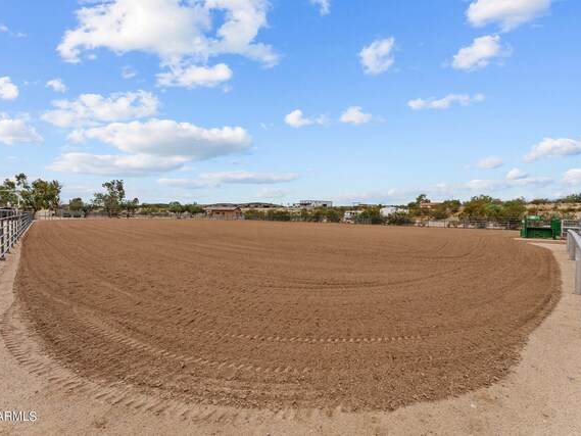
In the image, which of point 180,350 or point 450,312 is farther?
point 450,312

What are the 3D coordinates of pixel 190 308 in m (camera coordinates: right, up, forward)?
(-1.90, -1.73, 6.82)

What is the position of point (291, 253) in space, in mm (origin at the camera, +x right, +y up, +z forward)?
(44, -1607, 16030)

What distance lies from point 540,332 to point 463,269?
646 cm

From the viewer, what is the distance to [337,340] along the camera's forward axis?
5.25m

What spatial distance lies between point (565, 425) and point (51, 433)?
456cm

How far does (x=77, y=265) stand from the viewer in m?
11.6

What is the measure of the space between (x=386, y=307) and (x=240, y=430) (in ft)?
14.6

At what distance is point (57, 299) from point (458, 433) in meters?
7.60

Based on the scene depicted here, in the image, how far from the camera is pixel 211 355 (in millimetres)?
4689

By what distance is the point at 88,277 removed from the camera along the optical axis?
9733 mm

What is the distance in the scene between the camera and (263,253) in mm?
15974

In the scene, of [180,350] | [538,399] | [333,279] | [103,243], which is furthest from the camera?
[103,243]

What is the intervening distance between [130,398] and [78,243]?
60.6 ft

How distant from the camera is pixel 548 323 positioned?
20.0 feet

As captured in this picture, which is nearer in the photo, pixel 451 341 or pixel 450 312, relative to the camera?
pixel 451 341

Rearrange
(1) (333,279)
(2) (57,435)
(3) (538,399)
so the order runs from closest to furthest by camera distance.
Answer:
(2) (57,435) → (3) (538,399) → (1) (333,279)

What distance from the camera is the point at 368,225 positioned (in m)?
61.4

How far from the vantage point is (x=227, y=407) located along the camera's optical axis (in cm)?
350

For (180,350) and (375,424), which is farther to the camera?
(180,350)

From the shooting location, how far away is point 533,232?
27058 millimetres

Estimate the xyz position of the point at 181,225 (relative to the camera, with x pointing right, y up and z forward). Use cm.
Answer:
(-1560, -106, 5123)

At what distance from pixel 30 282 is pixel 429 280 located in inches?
409
